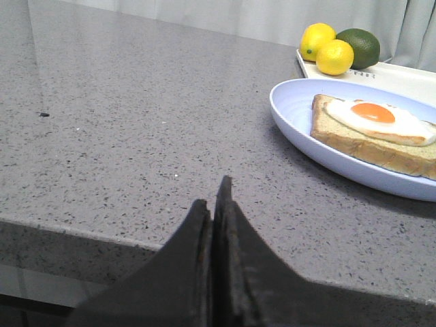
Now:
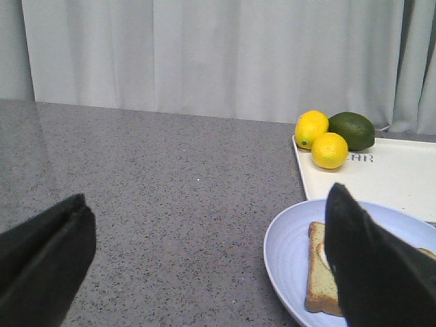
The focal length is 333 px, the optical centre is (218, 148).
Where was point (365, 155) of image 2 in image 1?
[367, 73]
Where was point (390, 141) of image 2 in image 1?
[391, 66]
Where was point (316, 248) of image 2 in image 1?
[322, 106]
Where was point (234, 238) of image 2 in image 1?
[236, 104]
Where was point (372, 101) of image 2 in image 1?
[378, 30]
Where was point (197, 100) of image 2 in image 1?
[200, 10]
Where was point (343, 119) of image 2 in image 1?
[350, 34]
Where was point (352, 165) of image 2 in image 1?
[354, 77]
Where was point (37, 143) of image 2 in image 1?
[28, 20]
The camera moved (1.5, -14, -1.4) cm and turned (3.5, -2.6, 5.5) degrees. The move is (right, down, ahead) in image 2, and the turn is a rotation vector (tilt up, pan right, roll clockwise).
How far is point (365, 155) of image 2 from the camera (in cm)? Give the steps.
In image 1: (367, 73)
Lens distortion: small
Corrected for the turn = (367, 73) rotated by (-3.5, 2.6, -5.5) degrees = (376, 78)
Parallax in y = 78 - 155 = -77 px
Pixels from centre = 78 - 148 = -70 px
Depth = (focal length * move down - pixels from centre * move ahead) / parallax = (333 * (-14) - (-70) * (-1.4)) / (-77) = (-4662 - 98) / (-77) = -4760 / (-77) = 61.8 cm
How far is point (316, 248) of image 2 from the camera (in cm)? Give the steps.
In image 1: (322, 106)
Lens distortion: small
Corrected for the turn = (322, 106) rotated by (-3.5, 2.6, -5.5) degrees = (334, 115)
Parallax in y = 115 - 248 = -133 px
Pixels from centre = 115 - 148 = -33 px
Depth = (focal length * move down - pixels from centre * move ahead) / parallax = (333 * (-14) - (-33) * (-1.4)) / (-133) = (-4662 - 46.2) / (-133) = -4708.2 / (-133) = 35.4 cm
